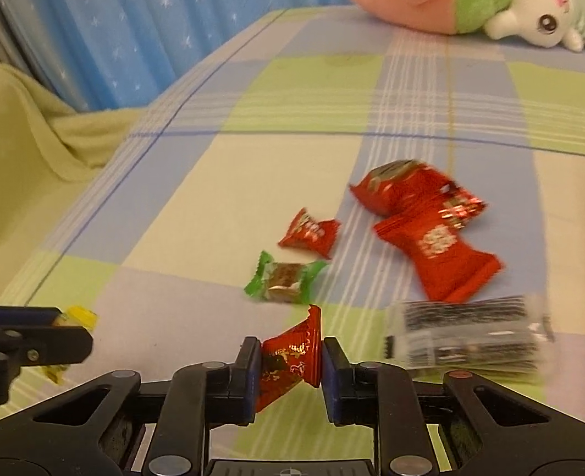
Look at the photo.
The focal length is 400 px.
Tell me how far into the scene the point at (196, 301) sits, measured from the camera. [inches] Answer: About 10 in
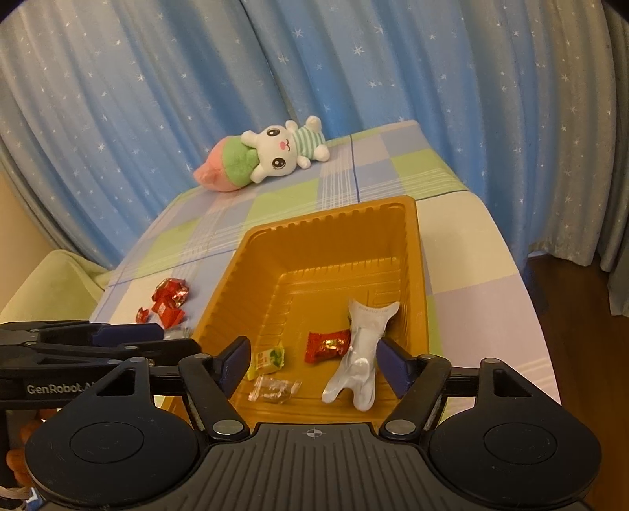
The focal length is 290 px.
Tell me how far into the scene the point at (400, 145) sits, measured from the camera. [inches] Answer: About 22 in
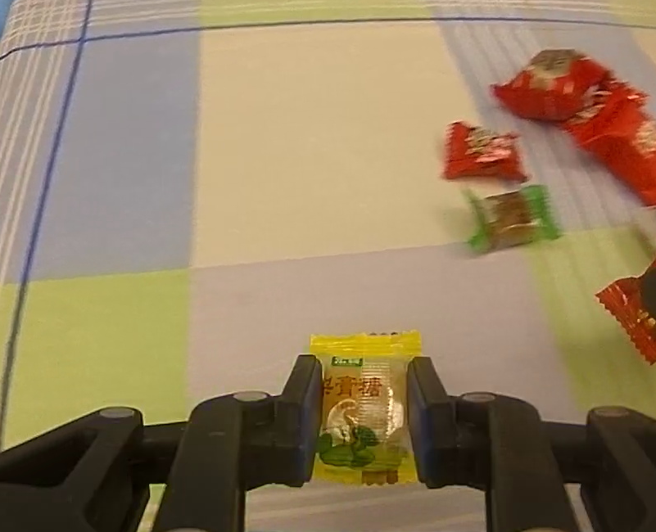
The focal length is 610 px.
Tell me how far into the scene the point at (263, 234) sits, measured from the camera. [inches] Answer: About 10 in
